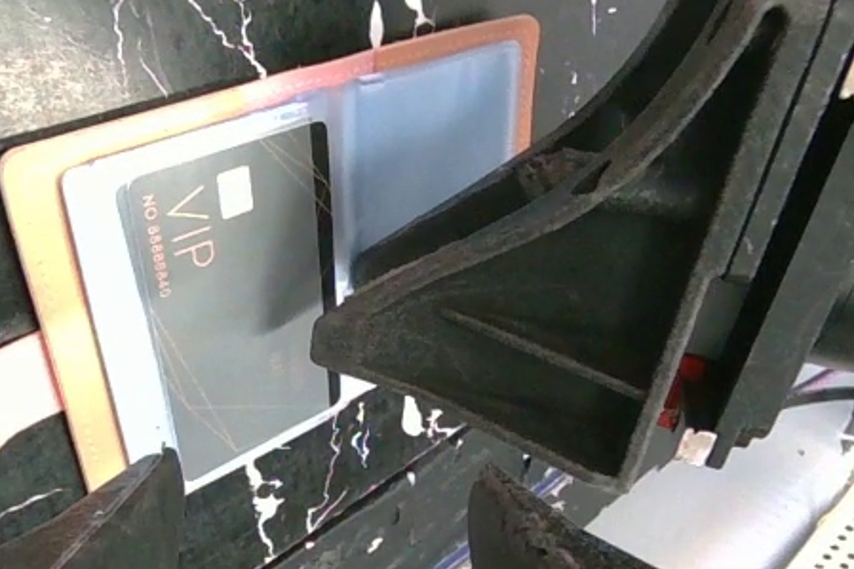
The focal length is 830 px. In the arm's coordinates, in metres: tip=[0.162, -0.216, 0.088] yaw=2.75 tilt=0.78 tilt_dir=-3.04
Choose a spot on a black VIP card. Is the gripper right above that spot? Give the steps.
Black VIP card: at (234, 301)
Going straight down, the gripper lands at: (139, 333)
Gap right in the picture ≈ 0.027 m
Gap up in the picture ≈ 0.001 m
Picture right, in the arm's axes = (cos(yaw), sin(yaw)) = (cos(2.75), sin(2.75)) = (-0.924, 0.382)
Picture up, in the arm's axes = (-sin(yaw), cos(yaw)) = (-0.382, -0.924)
Move = gap right · picture right + gap up · picture up = 0.027 · (-0.924, 0.382) + 0.001 · (-0.382, -0.924) = (-0.025, 0.009) m
Target = tip + move = (0.162, -0.216) + (-0.025, 0.009) = (0.137, -0.207) m
Length of the move = √((-0.025)² + 0.009²) = 0.027 m
Lined up (within 0.02 m)? 0.027 ≥ 0.02, so no
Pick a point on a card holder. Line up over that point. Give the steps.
Card holder: at (54, 227)
Going straight down, the gripper lands at: (139, 333)
Gap right in the picture ≈ -0.014 m
Gap up in the picture ≈ 0.030 m
Picture right, in the arm's axes = (cos(yaw), sin(yaw)) = (cos(2.75), sin(2.75)) = (-0.924, 0.382)
Picture up, in the arm's axes = (-sin(yaw), cos(yaw)) = (-0.382, -0.924)
Move = gap right · picture right + gap up · picture up = -0.014 · (-0.924, 0.382) + 0.030 · (-0.382, -0.924) = (0.001, -0.033) m
Target = tip + move = (0.162, -0.216) + (0.001, -0.033) = (0.163, -0.249) m
Length of the move = √(0.001² + (-0.033)²) = 0.033 m
Lined up to begin with (within 0.02 m)? 0.033 ≥ 0.02, so no
